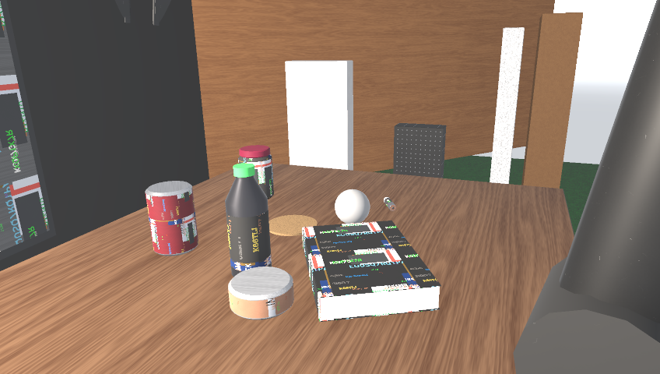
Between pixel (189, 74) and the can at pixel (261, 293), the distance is 93.5 centimeters.
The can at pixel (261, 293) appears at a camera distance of 57.4 centimeters.
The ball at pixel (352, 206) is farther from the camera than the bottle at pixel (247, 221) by 19.1 centimeters.
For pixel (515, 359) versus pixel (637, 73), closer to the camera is pixel (637, 73).
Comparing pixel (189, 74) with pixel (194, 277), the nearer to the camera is pixel (194, 277).
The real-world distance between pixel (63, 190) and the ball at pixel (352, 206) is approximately 63.0 centimeters.
